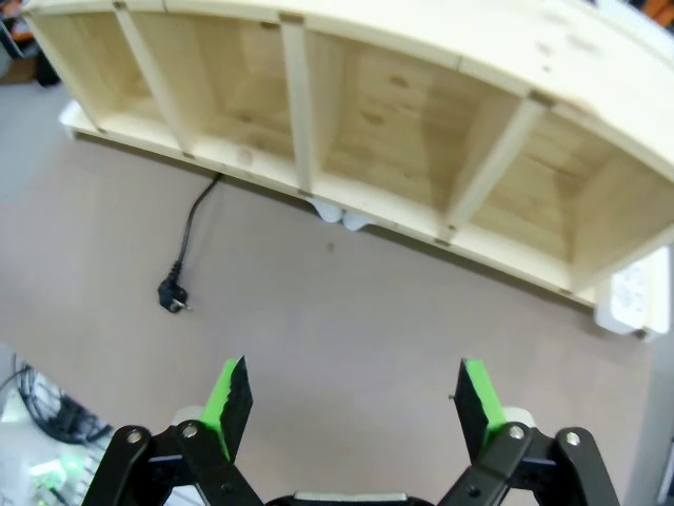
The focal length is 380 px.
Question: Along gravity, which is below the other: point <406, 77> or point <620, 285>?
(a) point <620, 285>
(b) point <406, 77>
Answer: a

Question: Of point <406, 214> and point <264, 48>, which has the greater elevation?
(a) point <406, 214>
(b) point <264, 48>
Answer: b

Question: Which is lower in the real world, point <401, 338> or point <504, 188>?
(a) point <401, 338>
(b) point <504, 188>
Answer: a

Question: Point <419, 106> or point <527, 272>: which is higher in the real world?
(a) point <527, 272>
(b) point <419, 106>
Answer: b

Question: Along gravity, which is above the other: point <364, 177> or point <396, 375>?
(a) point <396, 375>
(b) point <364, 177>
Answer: b

